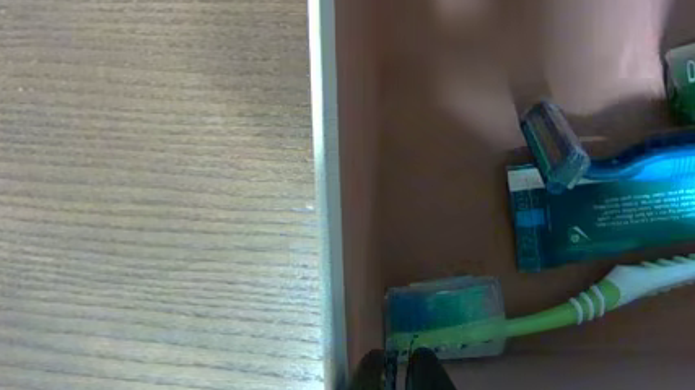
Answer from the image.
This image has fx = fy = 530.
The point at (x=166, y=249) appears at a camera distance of 0.184 meters.
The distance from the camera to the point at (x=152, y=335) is 0.187 meters.
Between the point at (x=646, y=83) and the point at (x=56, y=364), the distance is 0.219 meters.
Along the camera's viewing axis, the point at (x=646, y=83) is 0.156 meters out.
